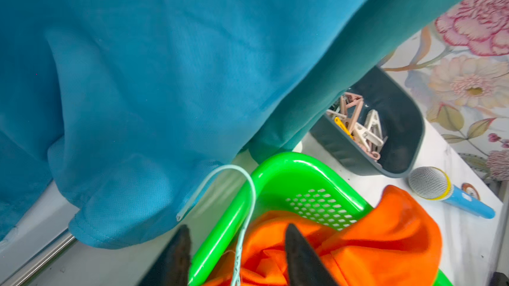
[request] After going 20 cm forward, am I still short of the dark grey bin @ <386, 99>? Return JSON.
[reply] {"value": true}
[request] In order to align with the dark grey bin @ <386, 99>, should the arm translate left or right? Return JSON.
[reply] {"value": "right"}
